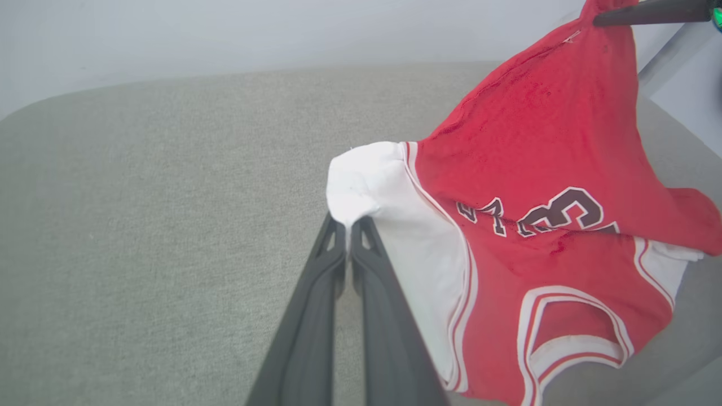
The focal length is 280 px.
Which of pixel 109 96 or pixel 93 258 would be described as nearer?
pixel 93 258

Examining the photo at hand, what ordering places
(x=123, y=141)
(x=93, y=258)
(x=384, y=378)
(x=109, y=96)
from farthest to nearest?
(x=109, y=96)
(x=123, y=141)
(x=93, y=258)
(x=384, y=378)

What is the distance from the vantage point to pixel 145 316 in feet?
0.680

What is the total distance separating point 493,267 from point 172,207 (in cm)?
30.8

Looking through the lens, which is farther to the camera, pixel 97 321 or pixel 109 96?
pixel 109 96

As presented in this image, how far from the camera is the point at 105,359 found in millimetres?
189

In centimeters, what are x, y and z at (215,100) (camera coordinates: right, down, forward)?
(-19.5, -12.2, 36.7)

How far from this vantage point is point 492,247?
0.262m

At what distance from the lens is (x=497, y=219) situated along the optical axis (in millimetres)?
276

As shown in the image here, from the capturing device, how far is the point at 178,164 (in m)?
0.293

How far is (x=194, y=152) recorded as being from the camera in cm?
30.5

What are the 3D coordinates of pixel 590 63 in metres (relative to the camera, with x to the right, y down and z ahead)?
(0.232, -0.130, 0.272)

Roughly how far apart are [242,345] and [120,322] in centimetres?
9.7

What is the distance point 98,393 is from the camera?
17.8 cm

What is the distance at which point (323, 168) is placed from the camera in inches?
12.01

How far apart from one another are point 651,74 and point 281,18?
1211 mm

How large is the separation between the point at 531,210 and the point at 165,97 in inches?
18.48

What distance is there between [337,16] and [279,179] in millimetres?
432

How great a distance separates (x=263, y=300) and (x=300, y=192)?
0.355 feet

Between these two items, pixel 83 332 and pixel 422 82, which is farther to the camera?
pixel 422 82

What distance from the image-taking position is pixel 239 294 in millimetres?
223

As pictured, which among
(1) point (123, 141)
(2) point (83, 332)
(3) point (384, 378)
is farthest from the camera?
(1) point (123, 141)

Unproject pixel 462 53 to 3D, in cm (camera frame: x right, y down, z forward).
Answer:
(25.5, -35.0, 69.7)
